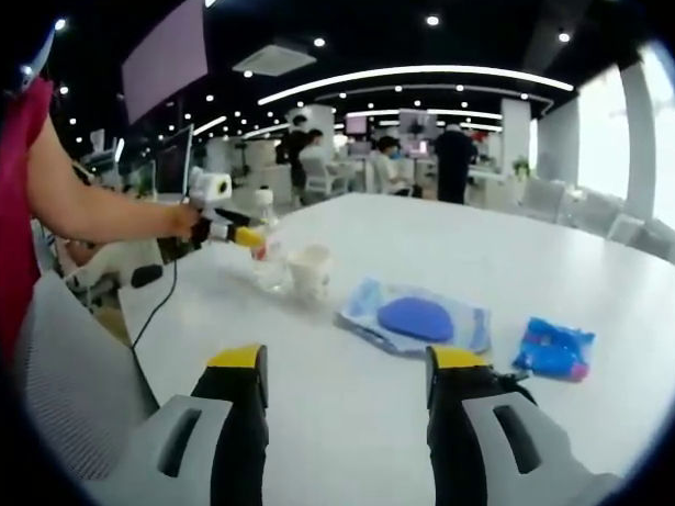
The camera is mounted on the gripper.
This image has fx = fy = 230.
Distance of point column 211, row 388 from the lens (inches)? 2.6 in.
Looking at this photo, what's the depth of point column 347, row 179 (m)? 3.311 m.
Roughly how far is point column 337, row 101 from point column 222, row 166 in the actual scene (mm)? 3226 mm.
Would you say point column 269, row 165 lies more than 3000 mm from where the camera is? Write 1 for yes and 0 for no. 1
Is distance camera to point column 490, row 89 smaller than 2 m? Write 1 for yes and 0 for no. 0
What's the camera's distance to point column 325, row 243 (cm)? 61.7 cm.
